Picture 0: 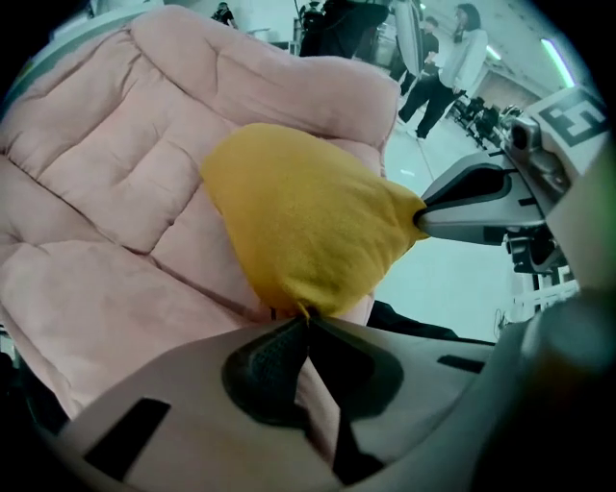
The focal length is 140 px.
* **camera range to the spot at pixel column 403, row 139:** 48.3 inches
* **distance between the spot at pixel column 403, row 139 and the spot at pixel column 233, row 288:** 79.1 inches
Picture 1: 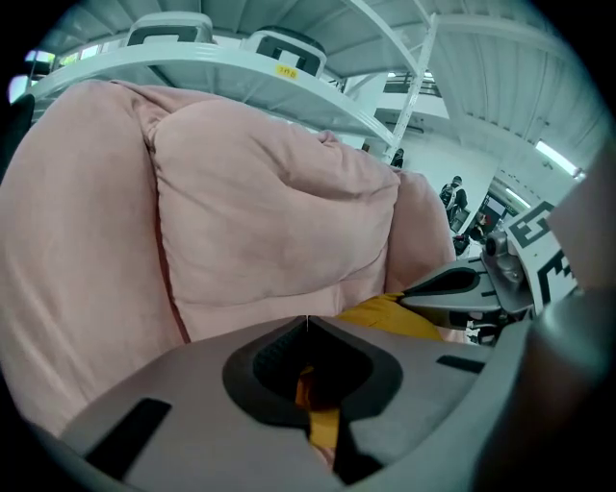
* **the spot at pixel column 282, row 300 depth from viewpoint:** 7.3 inches
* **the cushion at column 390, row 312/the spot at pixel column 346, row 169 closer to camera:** the cushion at column 390, row 312
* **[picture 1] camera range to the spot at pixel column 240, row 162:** 3.9 inches
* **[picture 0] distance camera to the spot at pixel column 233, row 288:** 6.5 inches
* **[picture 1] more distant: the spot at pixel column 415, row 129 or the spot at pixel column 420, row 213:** the spot at pixel column 415, row 129
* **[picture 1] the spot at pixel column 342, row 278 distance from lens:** 8.9 inches
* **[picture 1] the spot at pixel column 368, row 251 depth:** 8.4 inches
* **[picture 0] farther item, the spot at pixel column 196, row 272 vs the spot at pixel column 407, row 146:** the spot at pixel column 407, row 146
